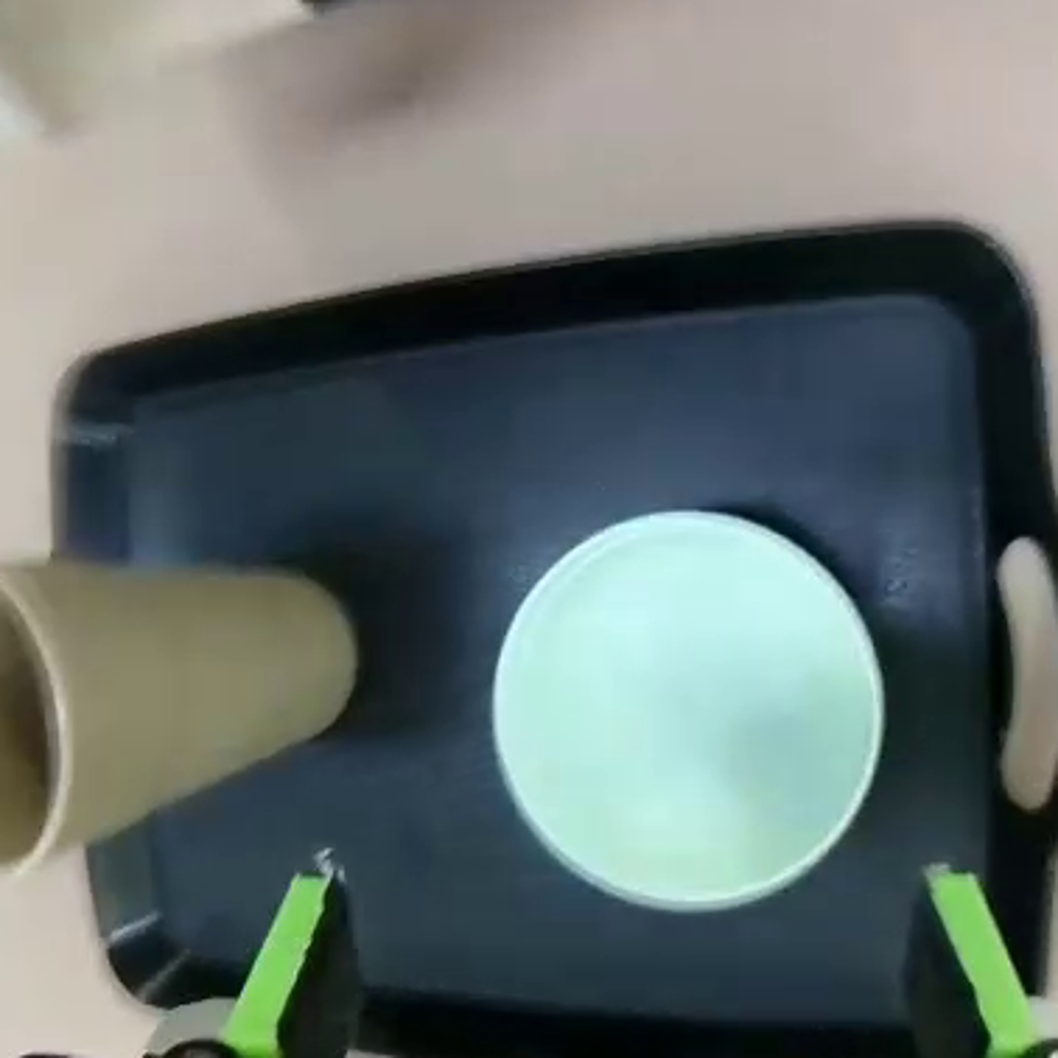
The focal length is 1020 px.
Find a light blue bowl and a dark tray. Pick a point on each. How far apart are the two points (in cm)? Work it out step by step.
Light blue bowl: pixel (689, 689), depth ≈ 29.6 cm
Dark tray: pixel (415, 440), depth ≈ 37.2 cm
Offset in the image plane ≈ 13.0 cm
Depth offset = 37.2 - 29.6 = 7.6 cm
Distance = sqrt(offset in the image plane^2 + depth offset^2) = sqrt(13.0^2 + 7.6^2) = 15.1 cm
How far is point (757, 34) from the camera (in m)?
0.33
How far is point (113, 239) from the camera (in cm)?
41.6
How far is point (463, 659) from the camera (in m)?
0.37
